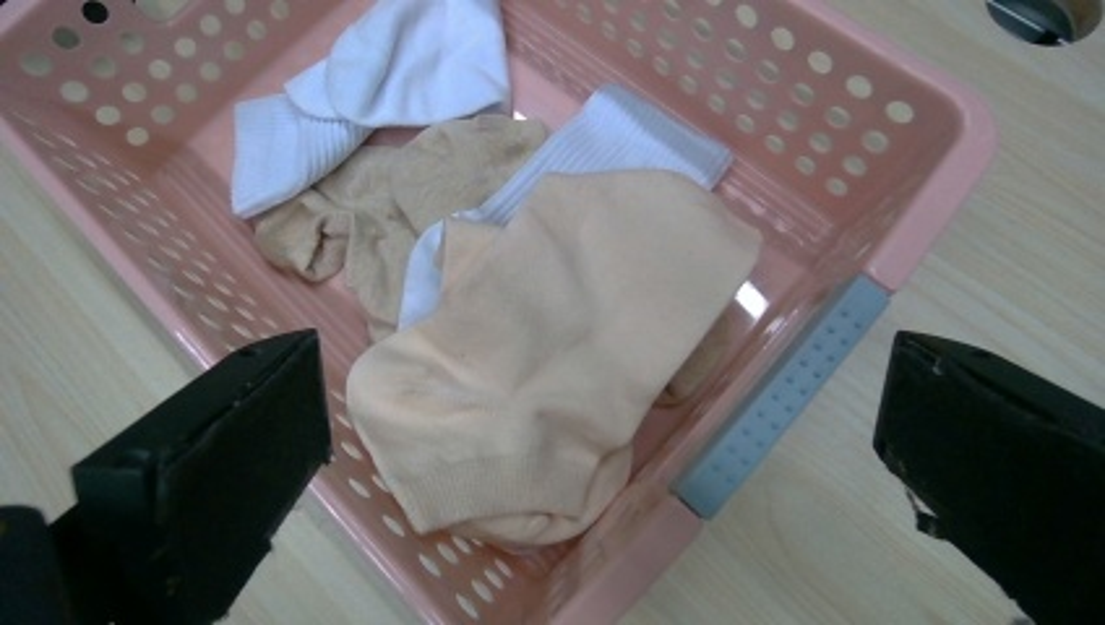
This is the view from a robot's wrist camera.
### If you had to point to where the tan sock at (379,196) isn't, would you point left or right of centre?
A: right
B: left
A

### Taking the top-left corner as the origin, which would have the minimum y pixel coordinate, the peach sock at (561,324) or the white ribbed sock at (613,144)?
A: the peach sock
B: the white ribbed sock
B

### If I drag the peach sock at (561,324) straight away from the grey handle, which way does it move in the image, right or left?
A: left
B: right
A

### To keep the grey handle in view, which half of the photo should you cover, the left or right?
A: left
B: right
A

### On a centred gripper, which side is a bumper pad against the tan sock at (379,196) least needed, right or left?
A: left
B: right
B

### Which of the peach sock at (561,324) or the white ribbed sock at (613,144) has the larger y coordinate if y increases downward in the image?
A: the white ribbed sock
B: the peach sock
B

